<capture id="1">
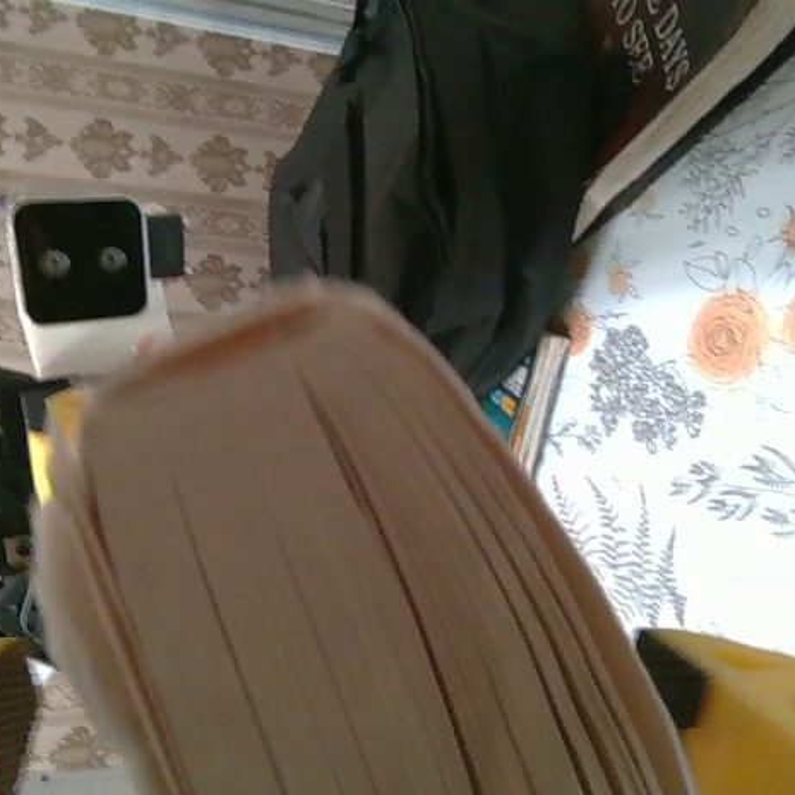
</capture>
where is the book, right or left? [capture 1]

right

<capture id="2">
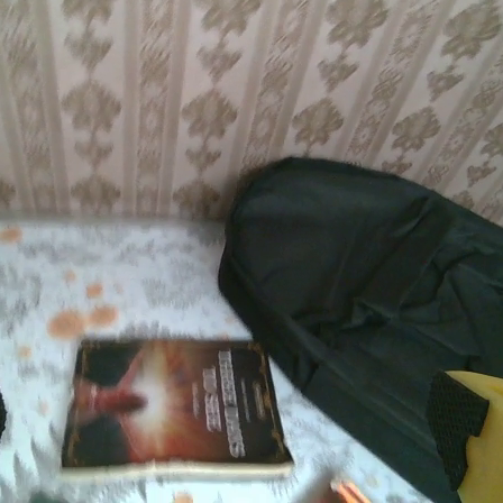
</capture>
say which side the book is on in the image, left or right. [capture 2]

left

